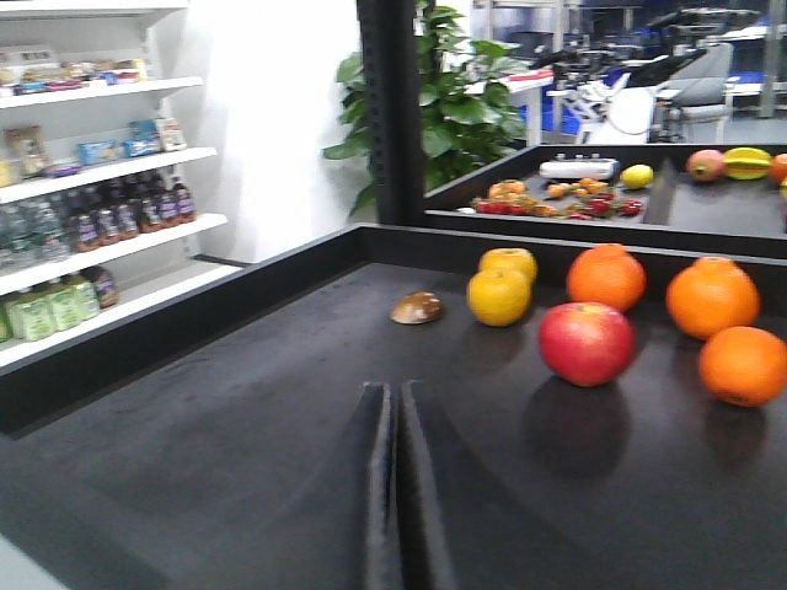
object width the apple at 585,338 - 0.10 metres
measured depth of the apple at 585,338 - 0.62 metres
